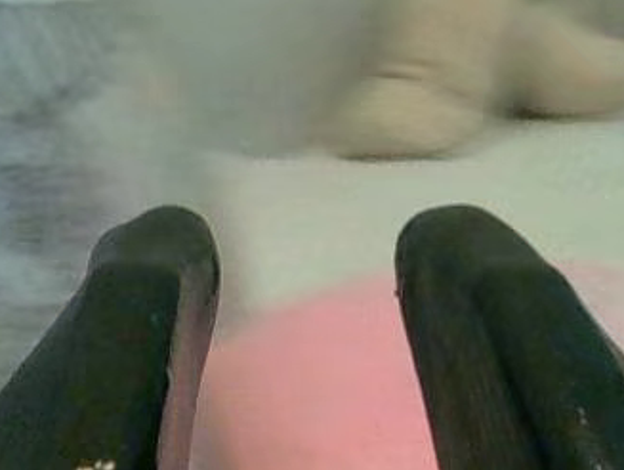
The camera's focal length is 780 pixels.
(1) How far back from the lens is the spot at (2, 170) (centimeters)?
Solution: 22.5 cm
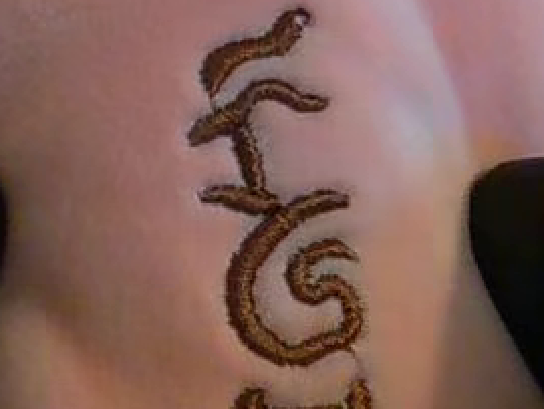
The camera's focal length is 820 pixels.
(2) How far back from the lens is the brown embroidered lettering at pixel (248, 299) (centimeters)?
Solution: 8.1 cm
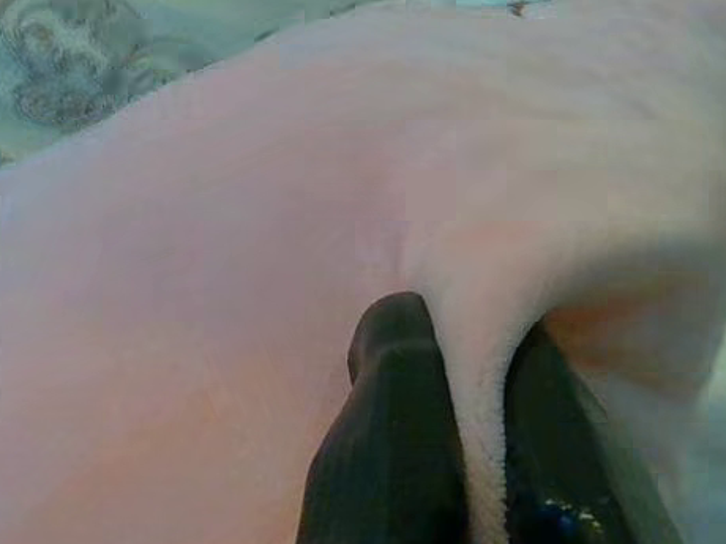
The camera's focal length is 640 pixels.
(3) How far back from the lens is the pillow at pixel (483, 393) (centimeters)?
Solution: 6.6 cm
